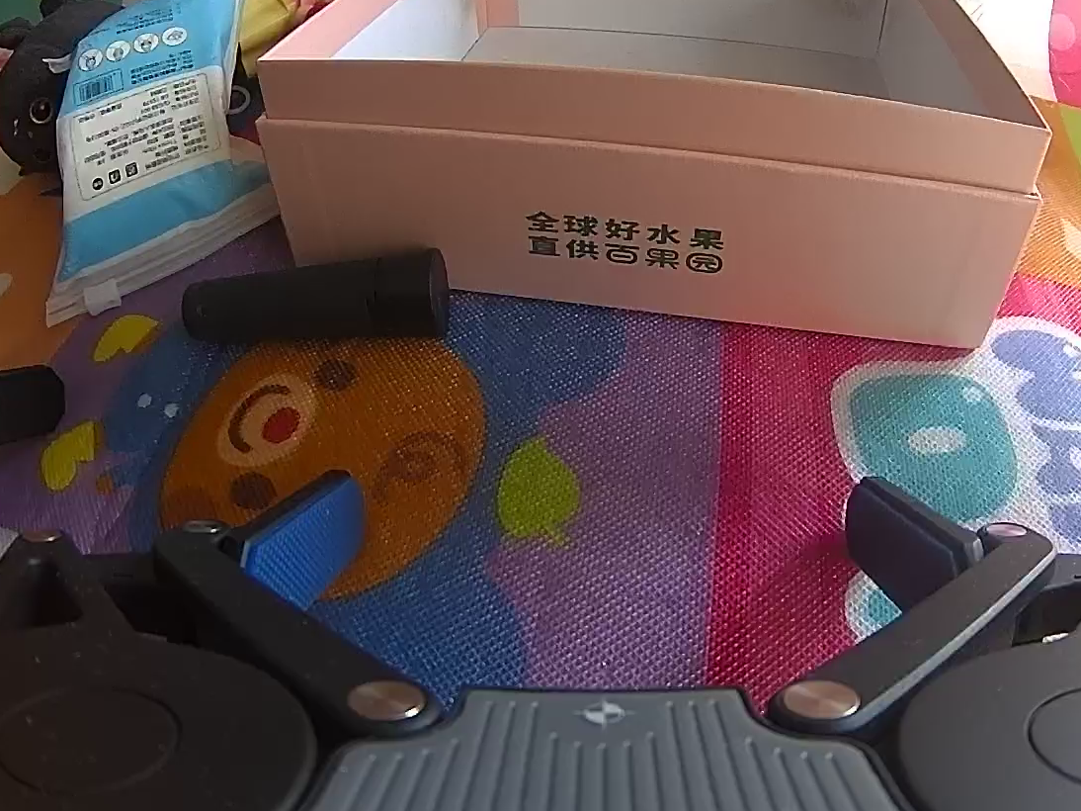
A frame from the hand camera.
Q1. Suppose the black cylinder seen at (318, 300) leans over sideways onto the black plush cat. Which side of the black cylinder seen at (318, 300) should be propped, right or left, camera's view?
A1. left

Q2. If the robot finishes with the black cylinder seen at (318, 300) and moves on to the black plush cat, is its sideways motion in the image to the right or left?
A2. left

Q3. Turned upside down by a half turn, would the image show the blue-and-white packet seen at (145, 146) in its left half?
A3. no

